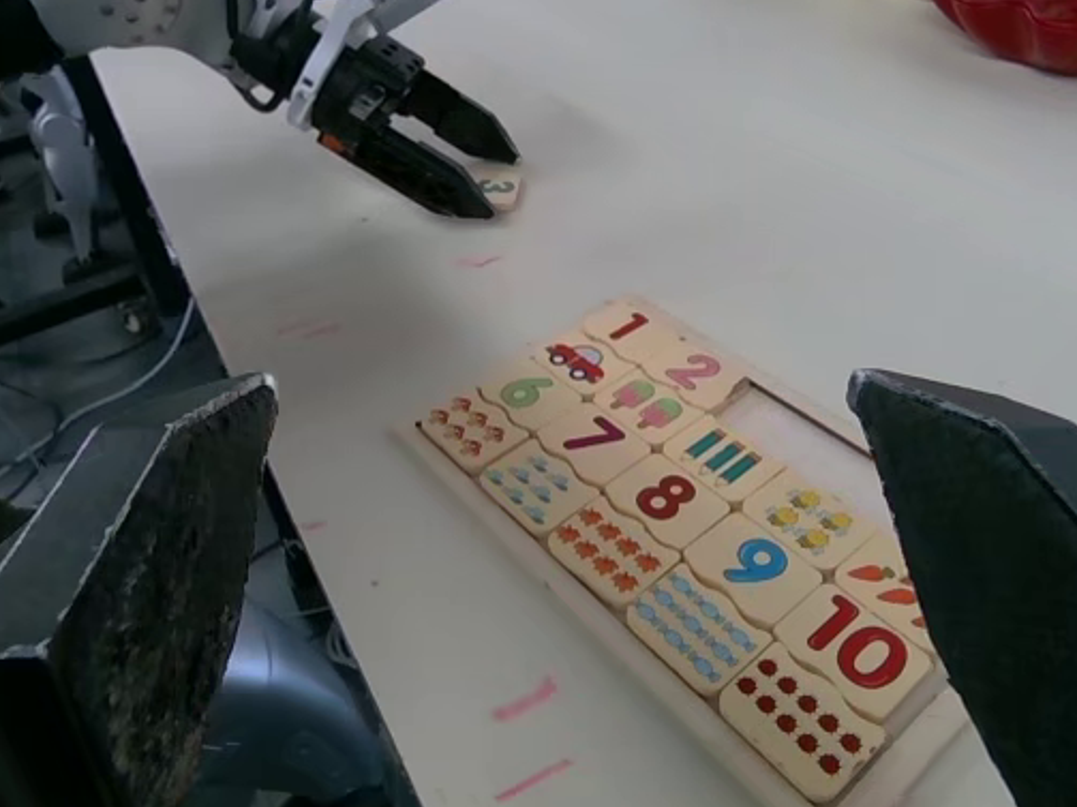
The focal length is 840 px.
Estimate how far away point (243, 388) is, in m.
0.094
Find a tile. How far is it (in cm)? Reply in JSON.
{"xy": [786, 709], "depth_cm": 22.6}
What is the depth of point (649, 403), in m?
0.321
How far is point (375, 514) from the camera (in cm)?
29.6
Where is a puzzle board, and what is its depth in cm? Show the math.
Location: (694, 510)
Opposite edges: (537, 344), (939, 752)
Apparent size = √((939 − 537)² + (752 − 344)²) = 573 px
Actual size ≈ 19.8 cm
Distance = focal length × actual size / apparent size = 840 × 19.8 / 573 = 29.0 cm
